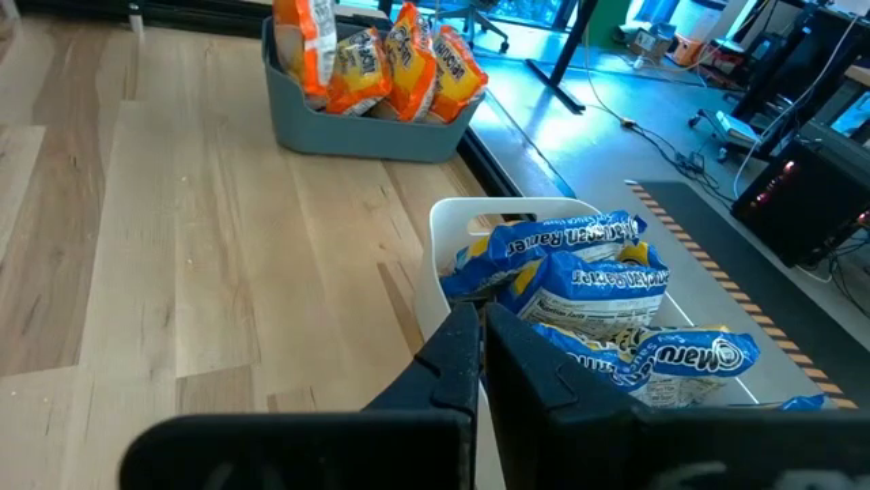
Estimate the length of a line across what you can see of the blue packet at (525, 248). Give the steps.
True size ≈ 12.3 cm
Opposite edges: (453, 268), (640, 219)
Size in pixels = √((640 - 453)² + (268 - 219)²) = 193 px
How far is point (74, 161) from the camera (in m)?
0.329
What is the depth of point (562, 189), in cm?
220.5
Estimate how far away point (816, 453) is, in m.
0.036
